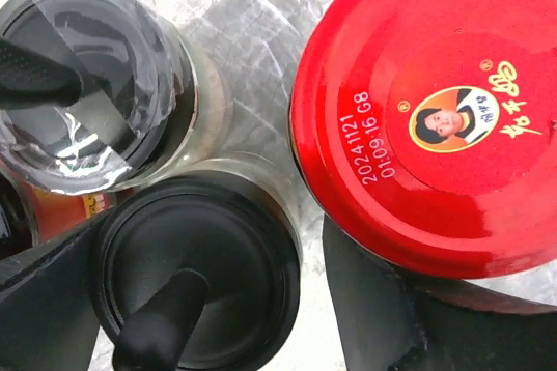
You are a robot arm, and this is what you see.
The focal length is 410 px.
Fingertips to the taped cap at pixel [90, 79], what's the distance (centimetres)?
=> About 6.7 cm
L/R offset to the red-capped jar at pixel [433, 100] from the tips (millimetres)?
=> Right: 43 mm
